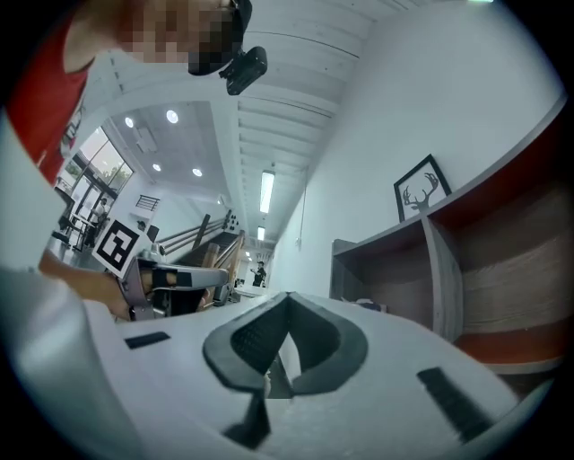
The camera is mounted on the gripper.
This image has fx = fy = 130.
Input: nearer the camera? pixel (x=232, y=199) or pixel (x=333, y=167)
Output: Should be pixel (x=333, y=167).
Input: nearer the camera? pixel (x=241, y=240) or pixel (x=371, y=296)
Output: Should be pixel (x=371, y=296).
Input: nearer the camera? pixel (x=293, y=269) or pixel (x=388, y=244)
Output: Should be pixel (x=388, y=244).
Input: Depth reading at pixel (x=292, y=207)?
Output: Estimated at 2.59 meters.
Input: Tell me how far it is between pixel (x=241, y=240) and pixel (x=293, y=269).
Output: About 3.14 meters, straight-line.
